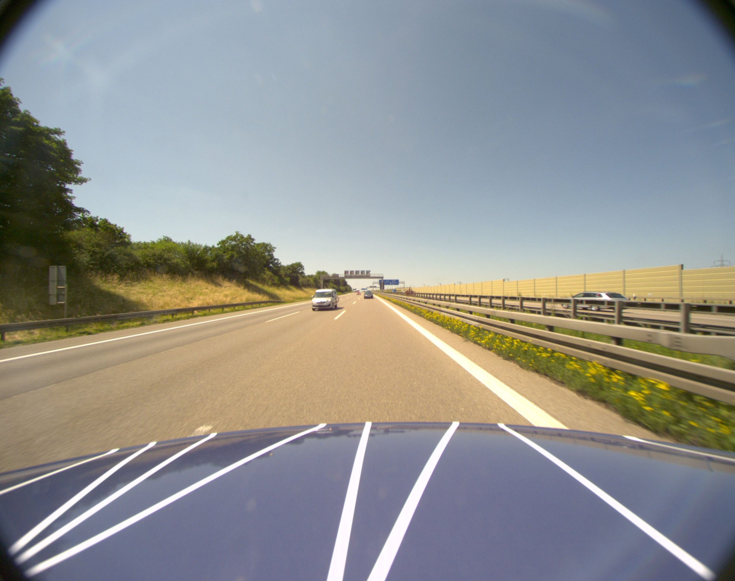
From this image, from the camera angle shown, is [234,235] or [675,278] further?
[234,235]

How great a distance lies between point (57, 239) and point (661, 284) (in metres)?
48.2

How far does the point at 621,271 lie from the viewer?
93.5 ft

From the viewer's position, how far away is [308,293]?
7455 cm

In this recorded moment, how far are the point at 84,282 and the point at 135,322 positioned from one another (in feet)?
28.2

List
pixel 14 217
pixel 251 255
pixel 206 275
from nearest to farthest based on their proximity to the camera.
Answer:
pixel 14 217 < pixel 206 275 < pixel 251 255

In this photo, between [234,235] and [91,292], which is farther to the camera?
[234,235]

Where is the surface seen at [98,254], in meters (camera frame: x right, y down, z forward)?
(-22.70, -3.30, 21.67)

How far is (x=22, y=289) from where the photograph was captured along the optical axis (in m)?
14.9

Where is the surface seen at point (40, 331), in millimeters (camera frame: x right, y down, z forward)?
(-12941, 1497, 10176)

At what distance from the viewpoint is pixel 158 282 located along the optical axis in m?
26.3

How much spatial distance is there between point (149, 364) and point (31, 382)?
6.26ft

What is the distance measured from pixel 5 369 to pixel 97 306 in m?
13.5

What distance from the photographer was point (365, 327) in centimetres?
1178

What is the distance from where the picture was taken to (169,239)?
121 feet

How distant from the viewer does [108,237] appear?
22983 mm

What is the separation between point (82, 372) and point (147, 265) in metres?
28.0

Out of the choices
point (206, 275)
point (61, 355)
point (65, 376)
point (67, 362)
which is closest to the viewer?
point (65, 376)

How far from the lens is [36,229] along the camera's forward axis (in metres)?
15.2

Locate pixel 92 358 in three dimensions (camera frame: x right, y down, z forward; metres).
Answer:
(-7.90, 1.86, 7.37)

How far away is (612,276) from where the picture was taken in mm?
29560

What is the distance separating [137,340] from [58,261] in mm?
14090

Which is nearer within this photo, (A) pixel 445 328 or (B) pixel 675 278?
(A) pixel 445 328
